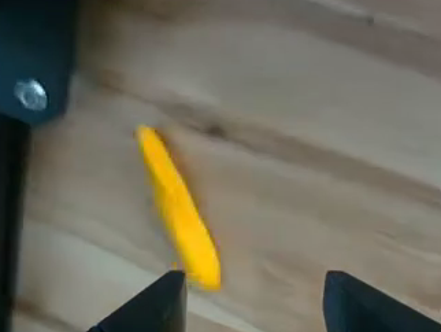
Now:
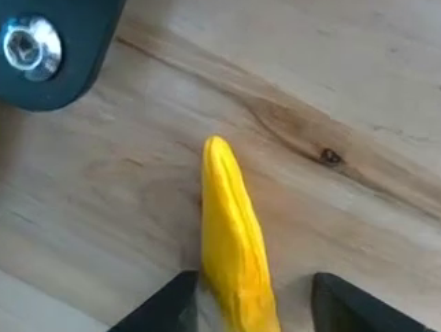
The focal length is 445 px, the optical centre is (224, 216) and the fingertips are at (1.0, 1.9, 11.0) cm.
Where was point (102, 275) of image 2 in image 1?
[112, 224]
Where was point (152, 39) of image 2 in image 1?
[104, 77]
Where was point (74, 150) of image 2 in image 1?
[78, 147]
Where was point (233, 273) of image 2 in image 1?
[175, 218]
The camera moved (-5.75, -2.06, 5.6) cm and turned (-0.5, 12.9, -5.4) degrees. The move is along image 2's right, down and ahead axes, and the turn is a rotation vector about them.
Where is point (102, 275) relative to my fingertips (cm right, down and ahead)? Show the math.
Same point in image 1: (112, 224)
Lens distortion: small
Corrected for the turn = (112, 224) rotated by (0.5, -12.9, 5.4) degrees = (-3, 204)
Shift in x = -3 - 102 = -105 px
Pixels from centre = -3 - 224 = -227 px
Depth = (focal length · move right - pixels from centre · move ahead) / shift = (445 · (-5.75) - (-227) · 5.6) / (-105) = (-2558.75 - (-1271.2)) / (-105) = -1287.55 / (-105) = 12.3 cm
Right of the camera = (x - centre x) · depth / focal length = (102 - 224) · 12.3 / 445 = -3.4 cm
Down from the camera = (y - centre y) · depth / focal length = (275 - 216) · 12.3 / 445 = 1.6 cm
Offset = (right, down, depth) - fingertips = (-3.4, 1.6, 12.3) - (1.0, 1.9, 11.0) = (-4.4, -0.3, 1.3) cm
If I closed now, would that point be between the fingertips? maybe
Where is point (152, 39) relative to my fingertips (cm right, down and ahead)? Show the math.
Same point in image 1: (104, 77)
Lens distortion: small
Corrected for the turn = (104, 77) rotated by (0.5, -12.9, 5.4) degrees = (3, 43)
Shift in x = 3 - 152 = -149 px
Pixels from centre = 3 - 224 = -221 px
Depth = (focal length · move right - pixels from centre · move ahead) / shift = (445 · (-5.75) - (-221) · 5.6) / (-149) = (-2558.75 - (-1237.6)) / (-149) = -1321.15 / (-149) = 8.9 cm
Right of the camera = (x - centre x) · depth / focal length = (152 - 224) · 8.9 / 445 = -1.4 cm
Down from the camera = (y - centre y) · depth / focal length = (39 - 216) · 8.9 / 445 = -3.5 cm
Offset = (right, down, depth) - fingertips = (-1.4, -3.5, 8.9) - (1.0, 1.9, 11.0) = (-2.4, -5.4, -2.1) cm
If I closed now, would that point be between the fingertips? no
